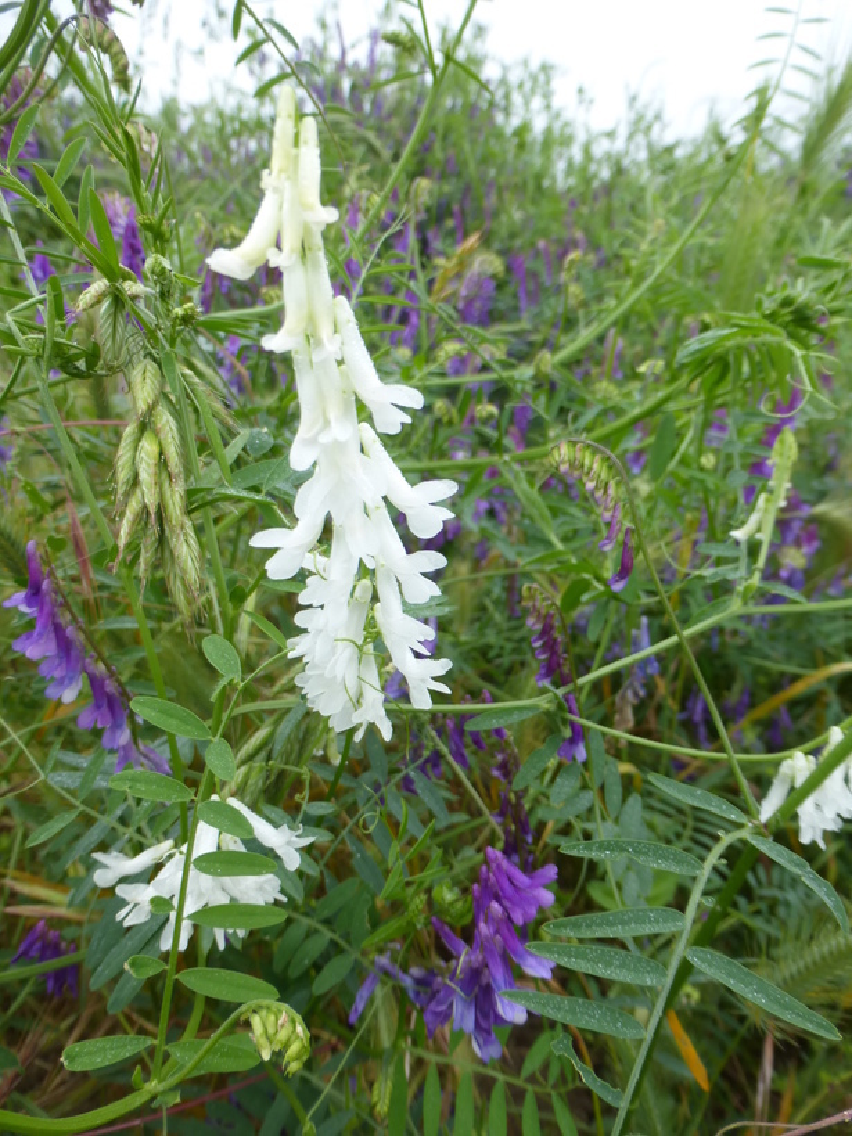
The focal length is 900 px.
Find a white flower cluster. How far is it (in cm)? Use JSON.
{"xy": [341, 464], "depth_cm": 10.4}
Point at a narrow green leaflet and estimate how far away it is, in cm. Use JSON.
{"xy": [761, 992], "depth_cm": 11.7}
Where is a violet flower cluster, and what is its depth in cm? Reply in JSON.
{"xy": [480, 959], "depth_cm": 14.8}
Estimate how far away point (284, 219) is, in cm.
9.4
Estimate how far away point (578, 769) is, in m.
0.17
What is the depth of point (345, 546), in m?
0.11
